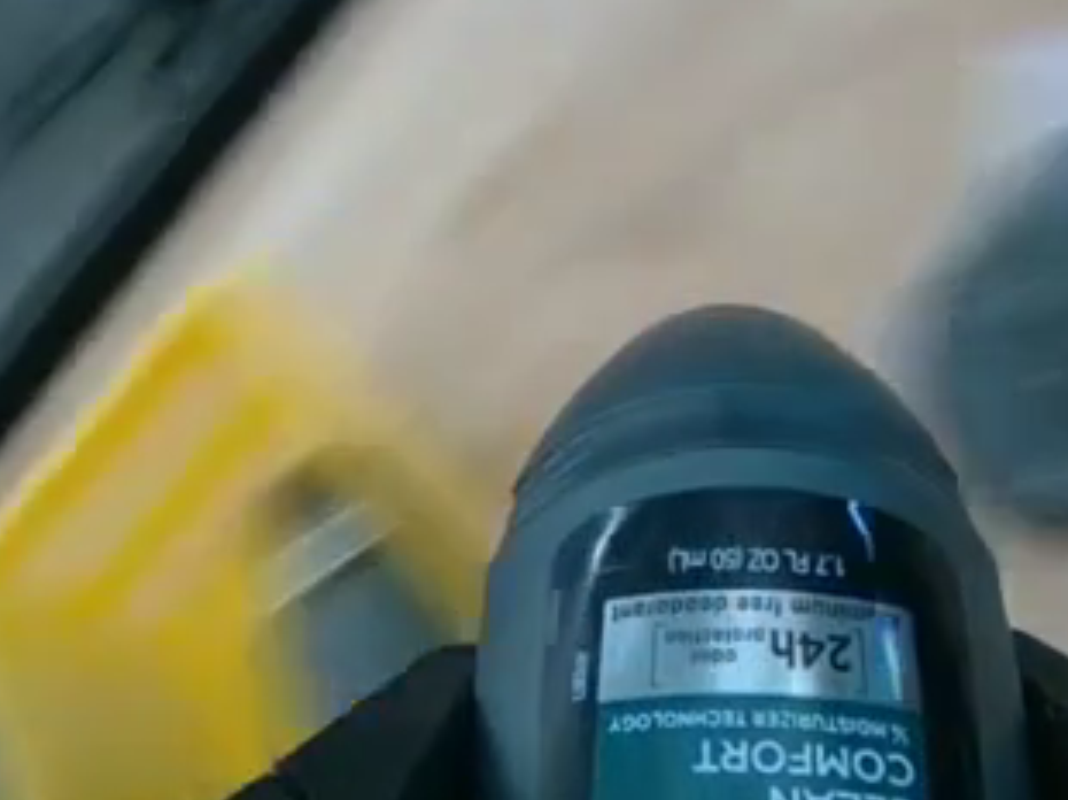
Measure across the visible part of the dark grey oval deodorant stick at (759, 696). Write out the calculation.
True span: about 4.2 cm
Edges: (477, 696), (1021, 696)
Span in the image = 1021 - 477 = 544 px
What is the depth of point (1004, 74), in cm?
25.7
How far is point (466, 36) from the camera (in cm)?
35.5
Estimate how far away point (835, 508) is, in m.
0.084
